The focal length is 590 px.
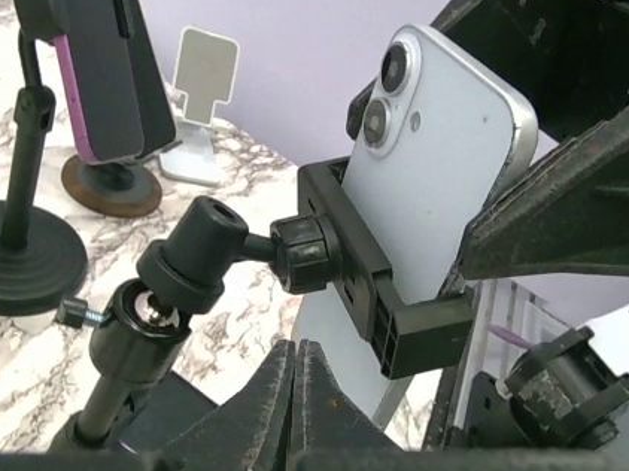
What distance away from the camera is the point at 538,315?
0.757 m

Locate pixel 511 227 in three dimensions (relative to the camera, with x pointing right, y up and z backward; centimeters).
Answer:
(4.7, 0.2, -13.8)

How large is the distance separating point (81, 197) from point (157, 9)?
0.351 meters

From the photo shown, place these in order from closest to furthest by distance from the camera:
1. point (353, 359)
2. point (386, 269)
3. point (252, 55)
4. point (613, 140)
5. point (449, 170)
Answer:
point (613, 140) < point (449, 170) < point (386, 269) < point (353, 359) < point (252, 55)

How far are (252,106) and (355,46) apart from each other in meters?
0.161

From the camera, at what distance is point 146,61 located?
20.49 inches

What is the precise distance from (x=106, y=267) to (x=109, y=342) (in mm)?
312

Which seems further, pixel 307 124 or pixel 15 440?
pixel 307 124

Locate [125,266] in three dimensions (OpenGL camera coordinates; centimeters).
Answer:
(-16.2, -2.7, -50.5)

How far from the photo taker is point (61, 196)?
0.533 metres

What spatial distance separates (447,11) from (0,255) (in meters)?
0.372

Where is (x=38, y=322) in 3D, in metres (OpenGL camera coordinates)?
(-0.201, -0.064, -0.424)

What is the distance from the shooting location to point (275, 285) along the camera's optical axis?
57.1 cm

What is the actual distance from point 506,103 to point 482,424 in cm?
45.0

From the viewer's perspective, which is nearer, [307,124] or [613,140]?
[613,140]

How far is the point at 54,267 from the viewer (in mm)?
450

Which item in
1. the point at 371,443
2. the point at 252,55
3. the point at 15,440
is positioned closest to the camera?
the point at 371,443

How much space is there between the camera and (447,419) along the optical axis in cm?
53.8

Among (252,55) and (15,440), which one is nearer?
(15,440)

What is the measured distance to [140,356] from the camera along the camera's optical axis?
20.0 centimetres

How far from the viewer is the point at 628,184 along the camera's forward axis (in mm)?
142

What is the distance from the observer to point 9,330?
41.0 cm

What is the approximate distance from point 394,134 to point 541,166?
52 millimetres
